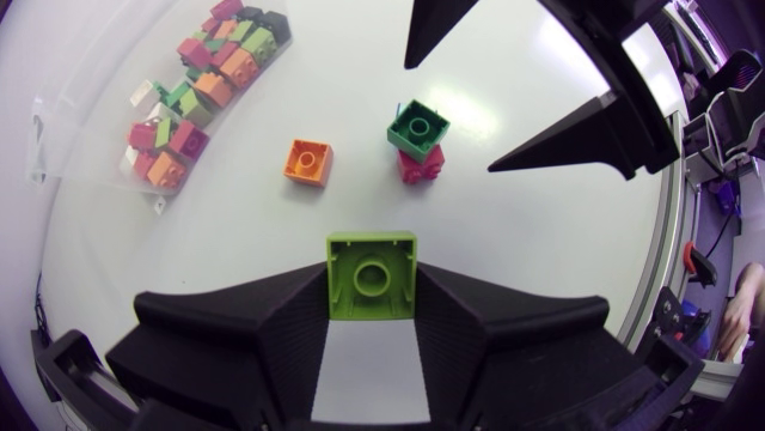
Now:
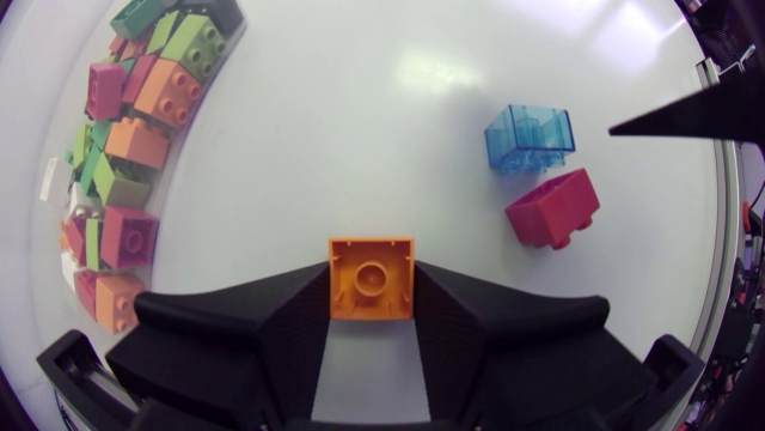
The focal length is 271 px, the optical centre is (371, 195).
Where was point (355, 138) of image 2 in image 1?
[329, 114]
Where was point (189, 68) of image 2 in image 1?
[256, 58]
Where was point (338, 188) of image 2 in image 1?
[313, 136]
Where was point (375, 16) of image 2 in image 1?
[363, 52]
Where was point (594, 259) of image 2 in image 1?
[463, 217]
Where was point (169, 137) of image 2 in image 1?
[233, 91]
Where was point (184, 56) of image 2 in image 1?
[255, 51]
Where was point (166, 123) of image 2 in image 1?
[235, 84]
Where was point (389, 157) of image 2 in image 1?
[343, 126]
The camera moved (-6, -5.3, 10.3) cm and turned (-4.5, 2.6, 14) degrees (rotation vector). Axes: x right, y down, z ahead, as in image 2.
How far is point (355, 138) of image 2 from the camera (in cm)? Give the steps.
Match in image 1: (329, 114)
Lens distortion: small
Without the rotation = (329, 114) rotated by (4.5, -2.6, -14) degrees = (293, 104)
Parallax in x = 293 - 355 = -62 px
Pixels from centre = 293 - 371 = -78 px
Depth = (focal length · move right - pixels from centre · move ahead) / parallax = (271 · (-6) - (-78) · 10.3) / (-62) = (-1626 - (-803.4)) / (-62) = -822.6 / (-62) = 13.3 cm
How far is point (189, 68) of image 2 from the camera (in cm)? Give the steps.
Match in image 1: (256, 58)
Lens distortion: too large to triangulate
Depth ≈ 11.3 cm
